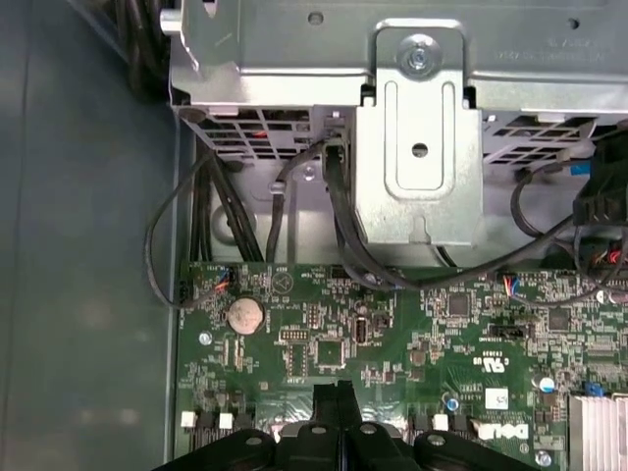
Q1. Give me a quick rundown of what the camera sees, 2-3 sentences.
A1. An opened piece of electronics with a green circuit board at the bottom and a silver sheet metal structure above it. Dark cables run between the metal and the board, and a plain grey-green surface fills the left side. A black gripper pokes in at the bottom edge.

Q2. What's the z-distance of the point at (234, 371) from the camera? A rough figure will do.
A2. 22 cm

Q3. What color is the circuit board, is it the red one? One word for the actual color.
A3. Green

Q4. Between the coin battery at (244, 315) and the point at (266, 24), what's closest to the camera?
A4. the point at (266, 24)

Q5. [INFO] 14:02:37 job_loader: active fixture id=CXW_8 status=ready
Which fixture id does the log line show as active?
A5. CXW_8

Q6. Between the point at (420, 157) and the coin battery at (244, 315), what's the distance? A rough figure will do.
A6. 13 cm

